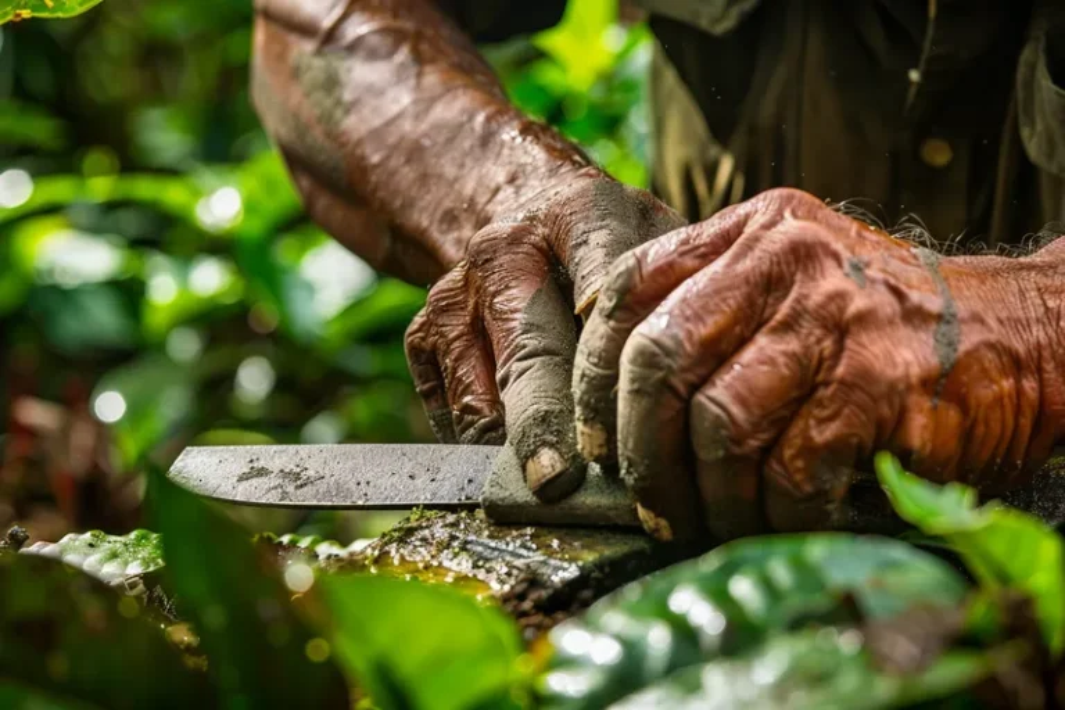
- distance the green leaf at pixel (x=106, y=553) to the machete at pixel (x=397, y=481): 18 centimeters.
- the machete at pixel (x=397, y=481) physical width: 4 centimeters.
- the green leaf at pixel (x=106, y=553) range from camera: 107 centimeters.
